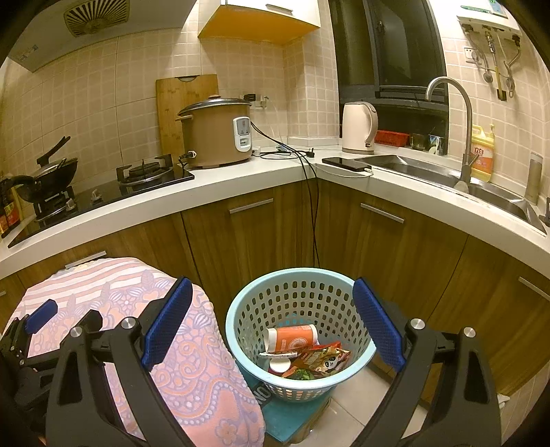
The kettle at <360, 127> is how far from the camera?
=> 0.797m.
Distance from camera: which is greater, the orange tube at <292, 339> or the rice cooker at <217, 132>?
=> The rice cooker.
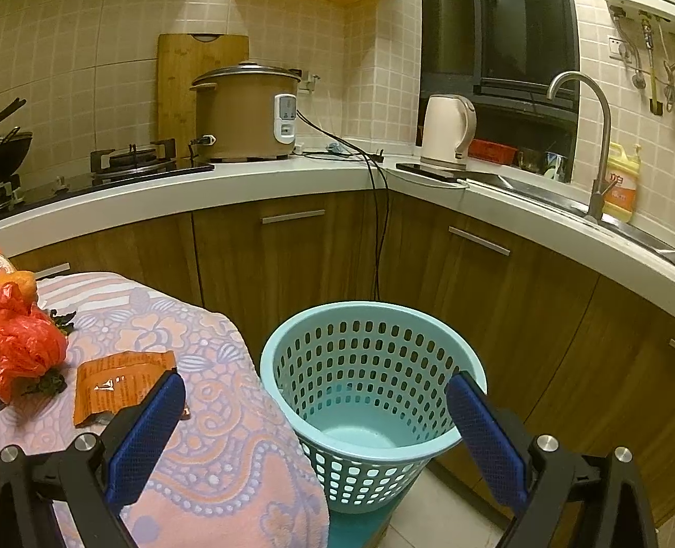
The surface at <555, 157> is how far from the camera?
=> 0.832m.
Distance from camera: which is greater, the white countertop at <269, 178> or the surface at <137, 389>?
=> The white countertop at <269, 178>.
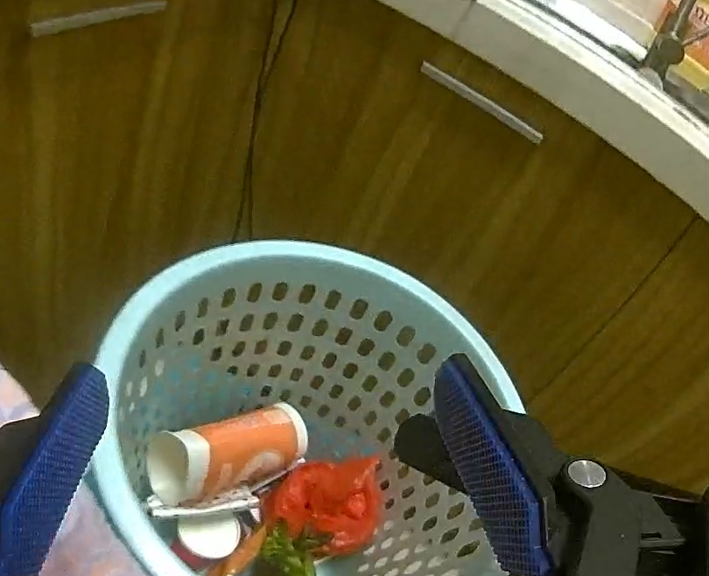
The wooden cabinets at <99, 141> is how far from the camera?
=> 0.472m.
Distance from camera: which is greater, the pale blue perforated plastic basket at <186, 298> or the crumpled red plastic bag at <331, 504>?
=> The crumpled red plastic bag.
